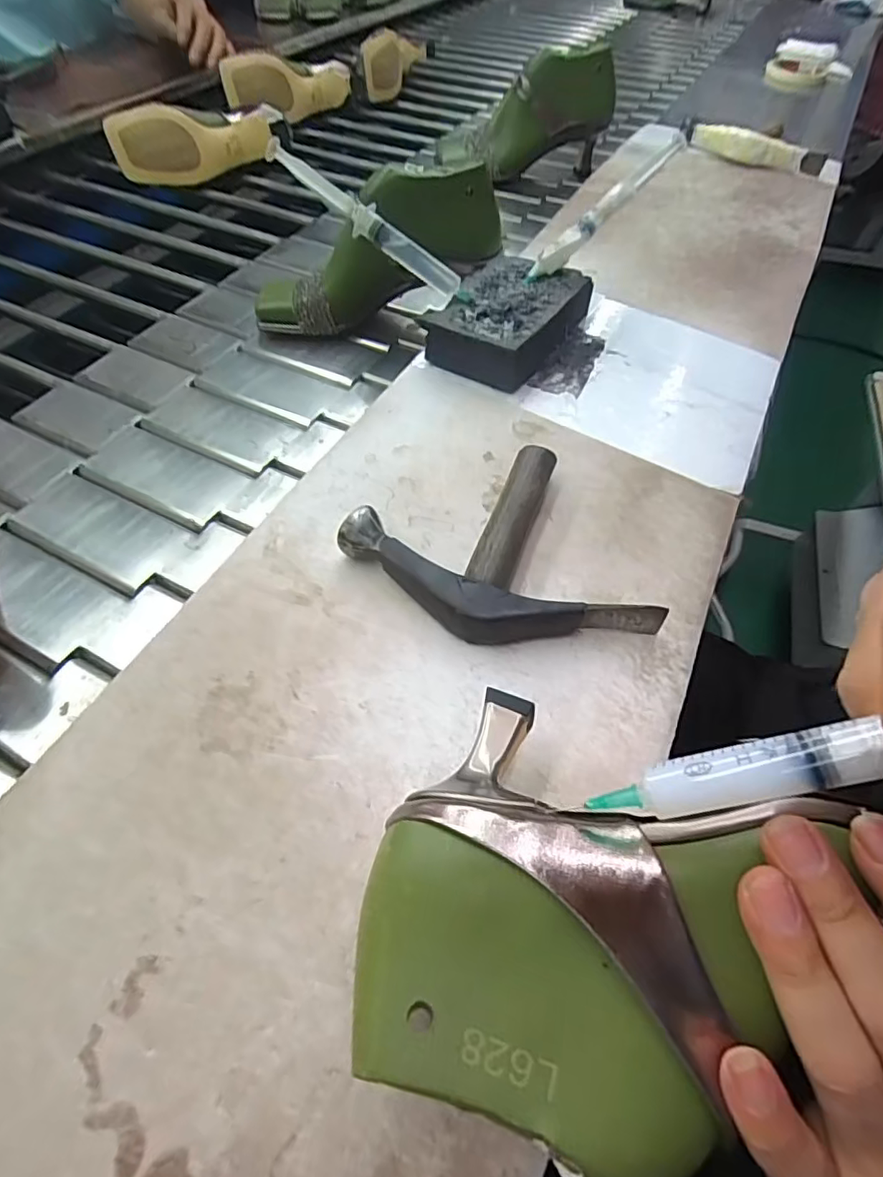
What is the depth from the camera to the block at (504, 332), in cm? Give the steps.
Edge pixels: (451, 373), (570, 268)
True size parallel to the image plane ≈ 12.3 cm
Apparent size = √((570 - 451)² + (373 - 268)²) = 159 px
Focal length ≈ 580 px
Depth = focal length · true size / apparent size = 580 · 12.3 / 159 = 44.9 cm
